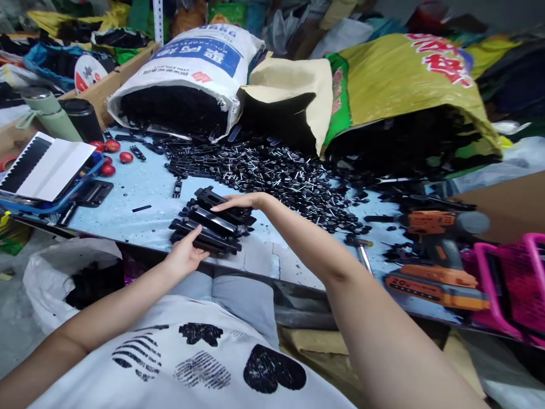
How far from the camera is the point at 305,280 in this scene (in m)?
0.50

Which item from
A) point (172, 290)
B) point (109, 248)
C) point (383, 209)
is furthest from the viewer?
point (383, 209)

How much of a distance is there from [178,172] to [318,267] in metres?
0.47

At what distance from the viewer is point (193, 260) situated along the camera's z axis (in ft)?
1.02

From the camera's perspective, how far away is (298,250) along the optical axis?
36.8 cm

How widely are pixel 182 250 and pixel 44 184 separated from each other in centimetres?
37.7

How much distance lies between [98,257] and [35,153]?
2.334ft

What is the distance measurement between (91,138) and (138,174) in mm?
223

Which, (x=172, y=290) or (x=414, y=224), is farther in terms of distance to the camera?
(x=414, y=224)

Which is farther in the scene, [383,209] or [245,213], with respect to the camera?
[383,209]

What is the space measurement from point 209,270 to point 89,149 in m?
0.53

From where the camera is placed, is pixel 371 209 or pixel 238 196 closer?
pixel 238 196

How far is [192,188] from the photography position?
50.3 centimetres

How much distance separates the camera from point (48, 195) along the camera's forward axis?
229 mm

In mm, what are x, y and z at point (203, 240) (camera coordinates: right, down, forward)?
(-146, 109, 388)

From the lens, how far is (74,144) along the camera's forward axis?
284mm

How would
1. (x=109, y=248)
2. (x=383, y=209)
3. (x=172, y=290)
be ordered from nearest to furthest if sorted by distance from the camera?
(x=172, y=290) → (x=109, y=248) → (x=383, y=209)

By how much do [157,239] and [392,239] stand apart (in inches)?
27.04

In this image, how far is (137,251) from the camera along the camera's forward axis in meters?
0.50

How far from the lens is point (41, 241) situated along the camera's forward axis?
587mm

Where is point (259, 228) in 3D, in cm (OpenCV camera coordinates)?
(-3.6, 8.8, 53.5)

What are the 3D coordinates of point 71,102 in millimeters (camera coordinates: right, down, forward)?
(-505, -373, 313)

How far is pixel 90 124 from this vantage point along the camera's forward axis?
378mm
